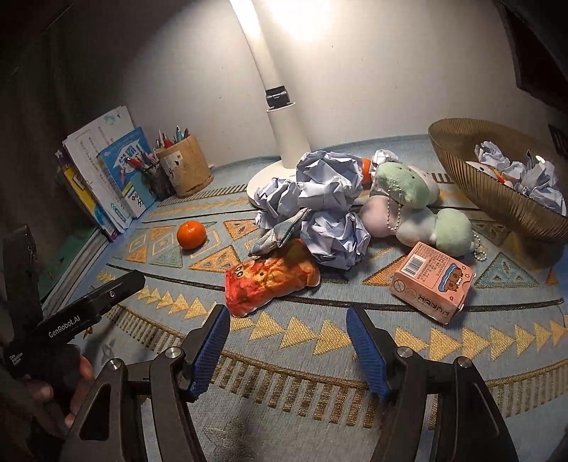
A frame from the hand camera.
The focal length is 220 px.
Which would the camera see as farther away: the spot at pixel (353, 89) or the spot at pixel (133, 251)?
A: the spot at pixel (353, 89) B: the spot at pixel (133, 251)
B: the spot at pixel (133, 251)

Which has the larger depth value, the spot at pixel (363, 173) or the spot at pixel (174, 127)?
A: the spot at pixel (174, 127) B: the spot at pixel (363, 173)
A: the spot at pixel (174, 127)

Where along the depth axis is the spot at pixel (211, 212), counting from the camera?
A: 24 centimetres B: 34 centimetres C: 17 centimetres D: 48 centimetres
B: 34 centimetres

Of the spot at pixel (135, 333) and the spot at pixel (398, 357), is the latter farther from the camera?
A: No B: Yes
A: No

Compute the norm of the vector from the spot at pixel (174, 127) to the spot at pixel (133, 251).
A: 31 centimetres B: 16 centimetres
A: 31 centimetres

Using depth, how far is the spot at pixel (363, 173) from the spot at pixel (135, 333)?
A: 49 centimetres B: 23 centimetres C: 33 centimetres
C: 33 centimetres

